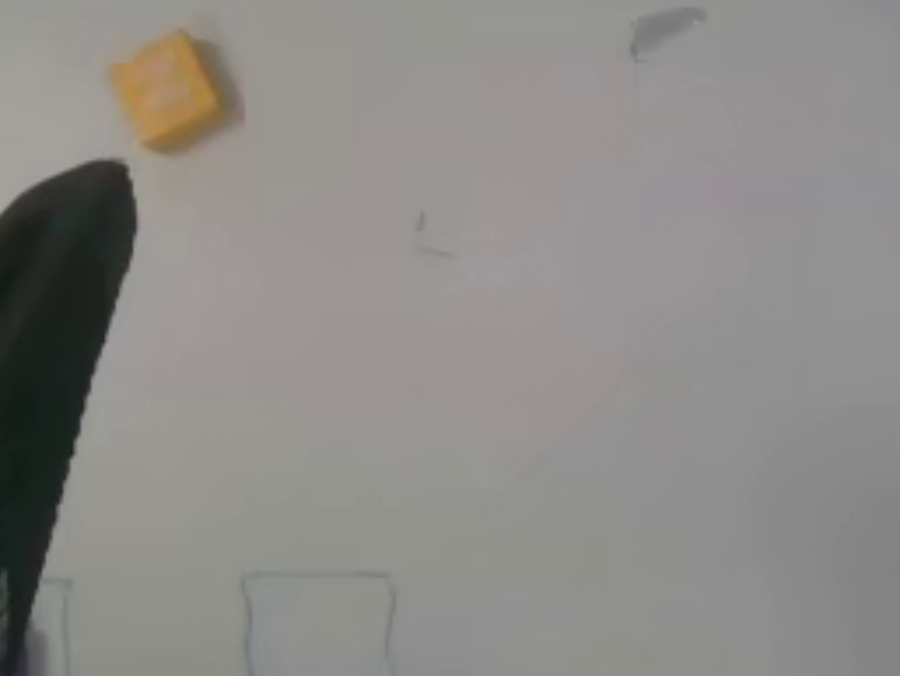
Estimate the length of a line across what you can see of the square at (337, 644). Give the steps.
Real span ~ 4.7 cm
Edges: (246, 650), (389, 642)
Span in pixels = sqrt((389 - 246)**2 + (650 - 642)**2) = 143 px
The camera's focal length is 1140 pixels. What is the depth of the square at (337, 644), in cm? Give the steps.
Depth = focal length * real span / span in pixels = 1140 * 4.7 / 143 = 37.5 cm
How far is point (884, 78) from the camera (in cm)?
37.5
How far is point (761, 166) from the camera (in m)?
0.376
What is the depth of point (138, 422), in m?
0.381
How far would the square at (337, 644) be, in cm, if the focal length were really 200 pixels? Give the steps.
Depth = focal length * real span / span in pixels = 200 * 4.7 / 143 = 6.6 cm
